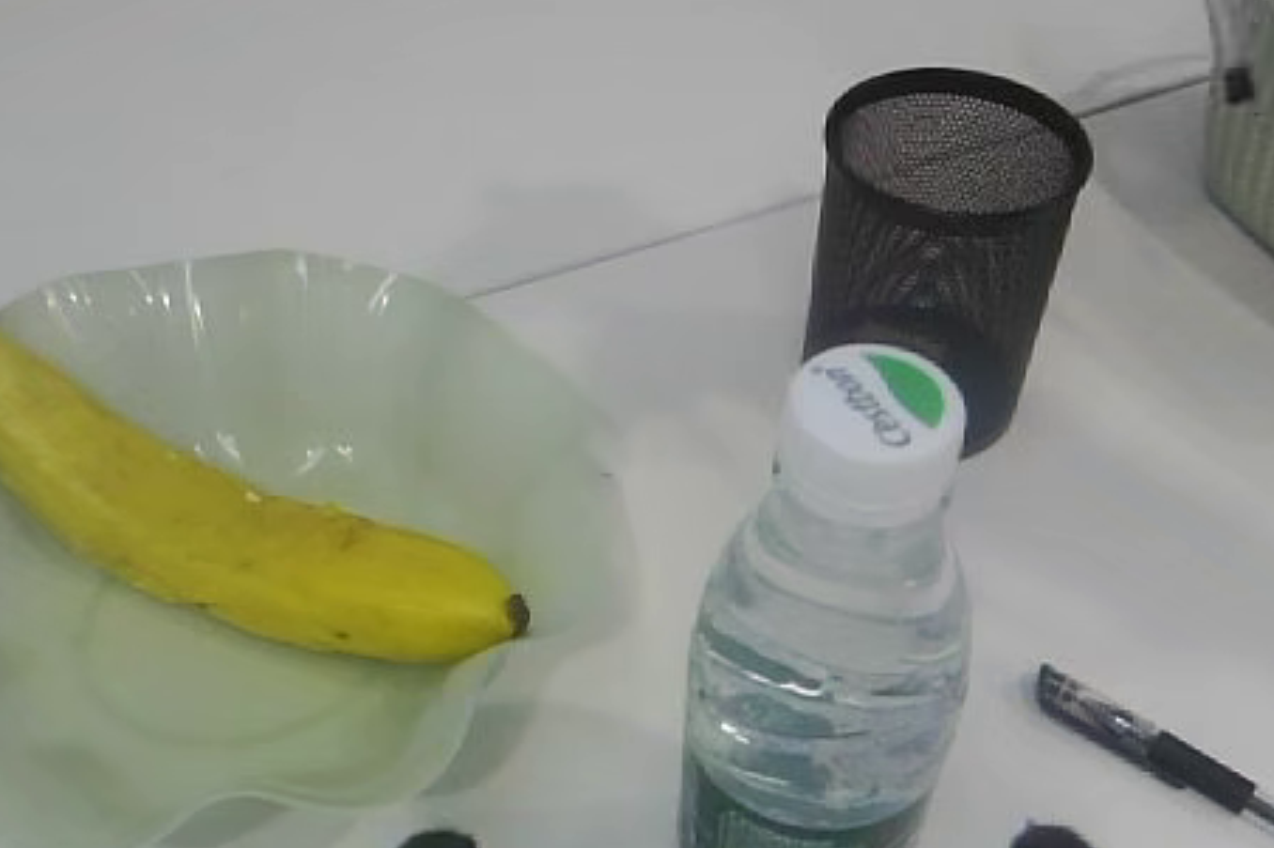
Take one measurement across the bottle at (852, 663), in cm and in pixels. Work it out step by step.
Physical size ≈ 5.6 cm
Endpoints: (688, 655), (964, 670)
Apparent size = √((964 - 688)² + (670 - 655)²) = 276 px
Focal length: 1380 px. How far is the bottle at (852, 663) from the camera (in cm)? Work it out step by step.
Depth = focal length × physical size / apparent size = 1380 × 5.6 / 276 = 28.0 cm
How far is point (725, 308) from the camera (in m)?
0.53
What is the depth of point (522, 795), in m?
0.39
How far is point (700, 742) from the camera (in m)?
0.29
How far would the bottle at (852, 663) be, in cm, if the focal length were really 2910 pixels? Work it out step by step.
Depth = focal length × physical size / apparent size = 2910 × 5.6 / 276 = 59.0 cm
